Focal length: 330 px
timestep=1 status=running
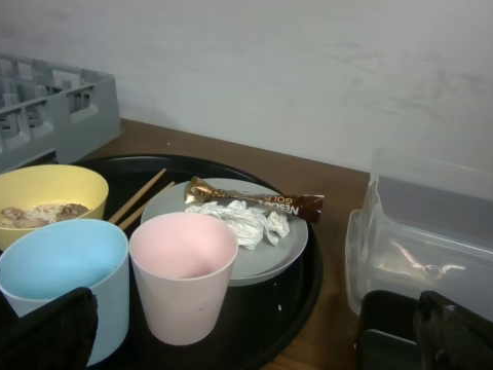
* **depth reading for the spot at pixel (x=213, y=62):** 59 cm
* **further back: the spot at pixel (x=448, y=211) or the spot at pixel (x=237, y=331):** the spot at pixel (x=448, y=211)
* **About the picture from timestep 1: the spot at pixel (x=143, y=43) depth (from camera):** 61 cm
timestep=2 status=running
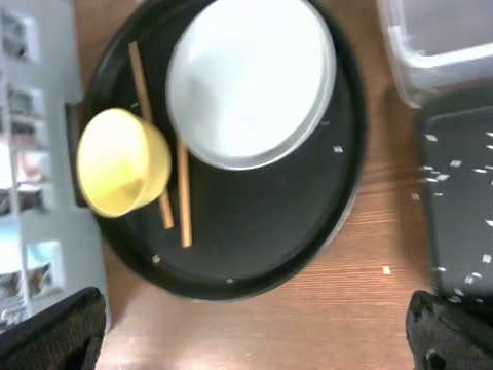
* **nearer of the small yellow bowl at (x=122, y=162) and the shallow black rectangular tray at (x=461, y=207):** the shallow black rectangular tray
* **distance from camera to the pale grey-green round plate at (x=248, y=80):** 36 cm
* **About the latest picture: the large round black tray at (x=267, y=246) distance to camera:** 35 cm
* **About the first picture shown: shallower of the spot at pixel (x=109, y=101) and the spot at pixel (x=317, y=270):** the spot at pixel (x=317, y=270)
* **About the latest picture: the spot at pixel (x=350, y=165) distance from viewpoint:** 31 cm
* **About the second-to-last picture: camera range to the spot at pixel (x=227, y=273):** 23 cm
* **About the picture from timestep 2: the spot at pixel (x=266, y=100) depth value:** 35 cm
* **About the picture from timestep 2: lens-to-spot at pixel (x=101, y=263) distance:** 45 cm
